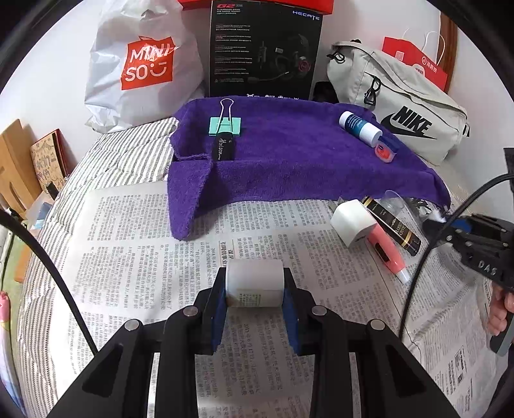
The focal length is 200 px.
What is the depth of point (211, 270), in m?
0.13
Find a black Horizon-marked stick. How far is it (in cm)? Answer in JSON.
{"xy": [223, 146], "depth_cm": 20.2}
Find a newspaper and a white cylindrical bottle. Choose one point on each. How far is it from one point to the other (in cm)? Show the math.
Newspaper: at (128, 257), depth ≈ 12.7 cm
White cylindrical bottle: at (254, 283), depth ≈ 10.0 cm
Gap across the image ≈ 9.6 cm
Depth gap = 12.7 − 10.0 = 2.7 cm
Distance = √(gap across the image² + depth gap²) = √(9.6² + 2.7²) = 10.0 cm
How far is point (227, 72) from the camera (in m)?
0.29
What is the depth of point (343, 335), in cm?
6.2
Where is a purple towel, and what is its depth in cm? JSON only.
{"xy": [289, 161], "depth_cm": 15.4}
